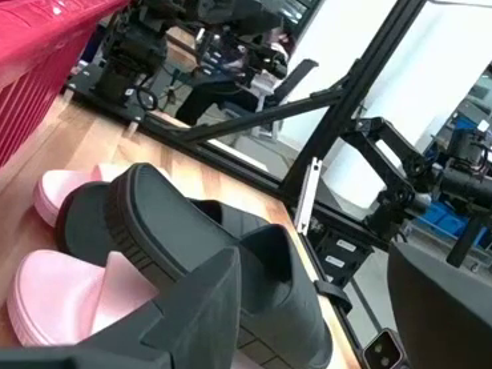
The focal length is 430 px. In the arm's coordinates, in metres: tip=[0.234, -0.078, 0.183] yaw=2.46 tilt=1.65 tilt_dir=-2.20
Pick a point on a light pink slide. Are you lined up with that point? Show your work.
Light pink slide: at (71, 297)
Where the gripper would land if lowered straight down: below the image
Offset right in the image ≈ -0.078 m
Offset up in the image ≈ 0.167 m
Image right, in the arm's axes = (cos(yaw), sin(yaw)) = (cos(2.46), sin(2.46)) = (-0.777, 0.630)
Image up, in the arm's axes = (-sin(yaw), cos(yaw)) = (-0.630, -0.777)
Move = offset right × image right + offset up × image up = -0.078 × (-0.777, 0.630) + 0.167 × (-0.630, -0.777) = (-0.045, -0.179) m
Target = tip + move = (0.234, -0.078) + (-0.045, -0.179) = (0.189, -0.257) m
Distance to move = √((-0.045)² + (-0.179)²) = 0.185 m
Lined up (within 0.02 m)? 0.185 ≥ 0.02, so no
